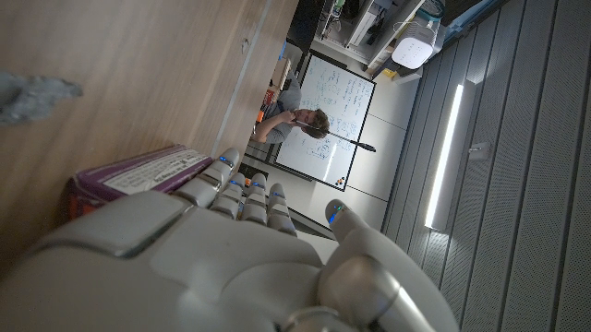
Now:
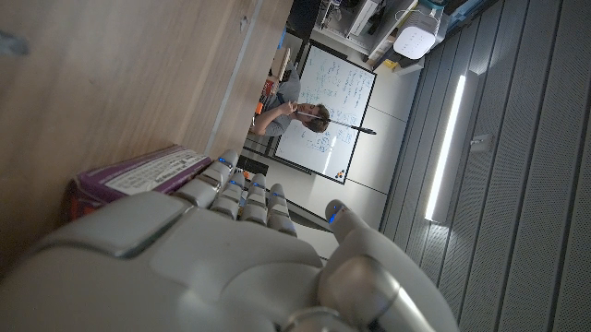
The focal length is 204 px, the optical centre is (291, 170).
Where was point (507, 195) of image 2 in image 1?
[506, 202]
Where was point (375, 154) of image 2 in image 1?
[375, 161]
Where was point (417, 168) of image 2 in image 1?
[417, 175]
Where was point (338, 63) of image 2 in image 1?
[338, 72]
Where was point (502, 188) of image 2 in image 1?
[501, 195]
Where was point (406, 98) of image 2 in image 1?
[405, 106]
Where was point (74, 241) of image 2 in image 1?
on the gripper
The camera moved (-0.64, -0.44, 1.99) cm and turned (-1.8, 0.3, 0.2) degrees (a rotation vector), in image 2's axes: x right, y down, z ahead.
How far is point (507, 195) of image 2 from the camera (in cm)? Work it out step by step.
Match in image 1: (506, 202)
Lens distortion: small
With the camera's turn undone = (506, 202) rotated by (1.8, -0.3, -0.2) degrees = (503, 195)
Shift in x = 503 − 507 = -4 px, too small to triangulate
Estimated depth ≈ 134.4 cm
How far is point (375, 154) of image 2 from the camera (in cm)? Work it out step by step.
Match in image 1: (375, 161)
Lens distortion: small
With the camera's turn undone = (375, 161) rotated by (1.8, -0.3, -0.2) degrees = (374, 154)
Shift in x = 374 − 375 = -1 px, too small to triangulate
Estimated depth ≈ 238.4 cm
